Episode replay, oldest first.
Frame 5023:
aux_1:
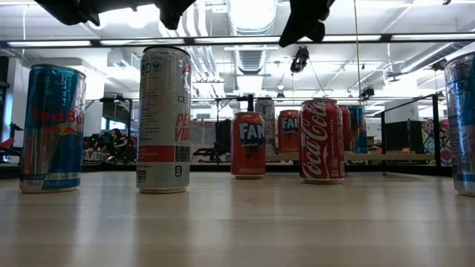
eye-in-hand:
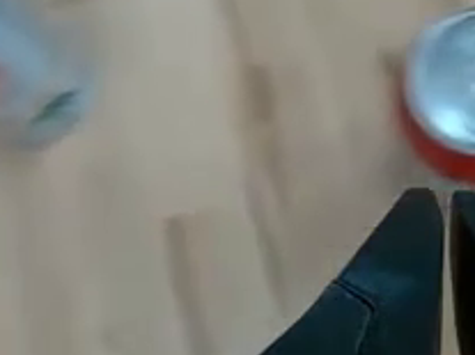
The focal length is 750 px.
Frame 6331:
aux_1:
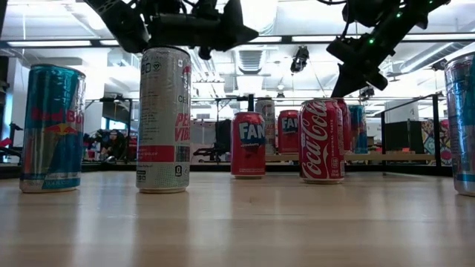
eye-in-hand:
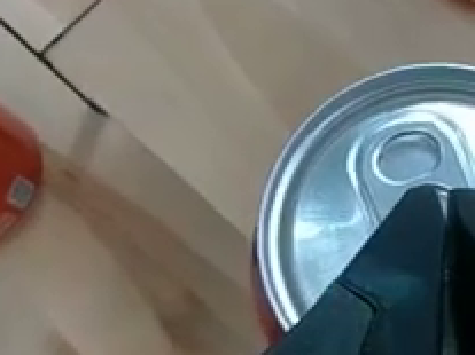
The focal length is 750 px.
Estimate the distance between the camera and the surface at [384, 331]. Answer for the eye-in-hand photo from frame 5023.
It's about 6.5 cm away.
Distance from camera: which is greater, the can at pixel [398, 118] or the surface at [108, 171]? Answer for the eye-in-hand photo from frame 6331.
The surface at [108, 171].
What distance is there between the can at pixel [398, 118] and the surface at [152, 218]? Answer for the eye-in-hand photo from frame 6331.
I'd say 19.6 cm.
